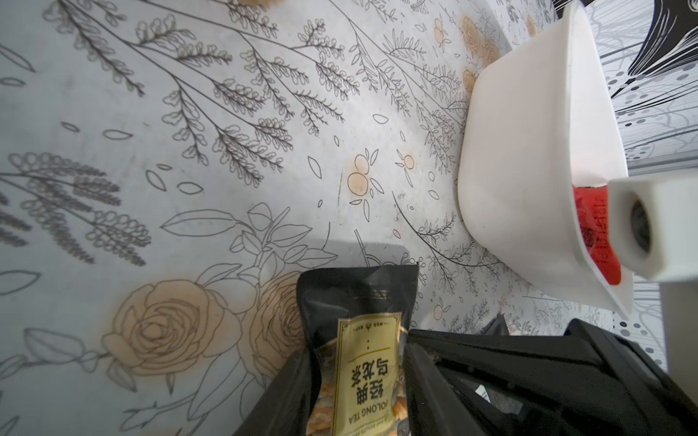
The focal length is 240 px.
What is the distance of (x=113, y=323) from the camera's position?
67mm

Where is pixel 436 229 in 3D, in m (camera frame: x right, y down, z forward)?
(0.055, 0.006, 0.160)

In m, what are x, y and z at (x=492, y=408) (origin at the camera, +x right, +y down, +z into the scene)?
(0.071, 0.091, 0.125)

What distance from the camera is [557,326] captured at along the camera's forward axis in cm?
30.8

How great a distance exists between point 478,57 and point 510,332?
0.228 m

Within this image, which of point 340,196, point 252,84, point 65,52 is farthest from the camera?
point 340,196

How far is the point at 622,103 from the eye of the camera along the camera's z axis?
1.640 feet

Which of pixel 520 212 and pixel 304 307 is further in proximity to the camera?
pixel 520 212

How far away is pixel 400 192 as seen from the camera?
141 millimetres

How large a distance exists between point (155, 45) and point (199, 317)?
8.1 centimetres

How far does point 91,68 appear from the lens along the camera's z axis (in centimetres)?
6.7

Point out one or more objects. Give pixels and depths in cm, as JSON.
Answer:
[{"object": "black tea bag", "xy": [362, 340], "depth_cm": 10.5}]

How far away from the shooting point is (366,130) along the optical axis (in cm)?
12.7

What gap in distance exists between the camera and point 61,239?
62mm

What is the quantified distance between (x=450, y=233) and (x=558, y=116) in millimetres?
82

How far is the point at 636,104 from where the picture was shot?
1.619ft

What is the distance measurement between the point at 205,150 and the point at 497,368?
13.6 cm

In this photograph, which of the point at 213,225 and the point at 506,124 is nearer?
the point at 213,225
